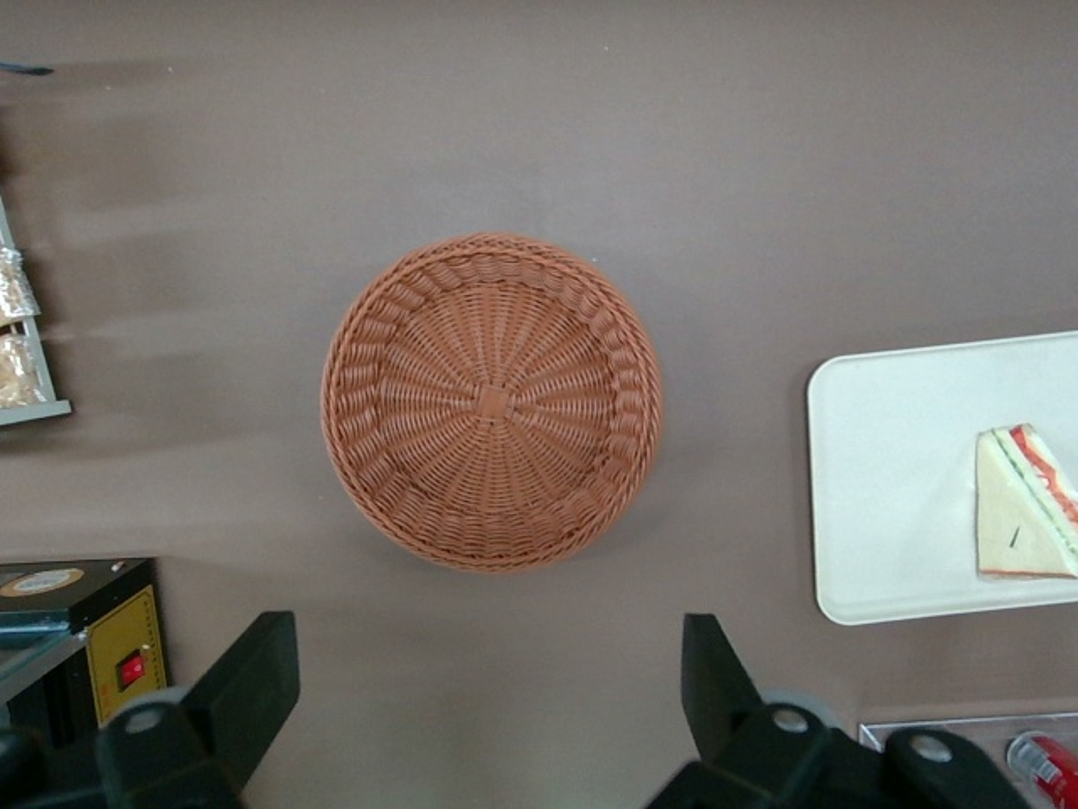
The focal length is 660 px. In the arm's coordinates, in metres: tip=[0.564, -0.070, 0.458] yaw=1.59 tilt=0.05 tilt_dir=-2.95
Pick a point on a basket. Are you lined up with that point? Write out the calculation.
Basket: at (492, 400)
Where the gripper would land: (532, 415)
Offset right in the picture ≈ -0.036 m
Offset up in the picture ≈ 0.015 m
Picture right, in the arm's axes = (cos(yaw), sin(yaw)) = (cos(1.59), sin(1.59)) = (-0.019, 1.000)
Picture up, in the arm's axes = (-sin(yaw), cos(yaw)) = (-1.000, -0.019)
Move = offset right × picture right + offset up × picture up = -0.036 × (-0.019, 1.000) + 0.015 × (-1.000, -0.019) = (-0.014, -0.036) m
Goal = tip + move = (0.564, -0.070) + (-0.014, -0.036) = (0.550, -0.106) m
Length of the move = √((-0.014)² + (-0.036)²) = 0.039 m
Lined up (within 0.02 m)? 0.039 ≥ 0.02, so no
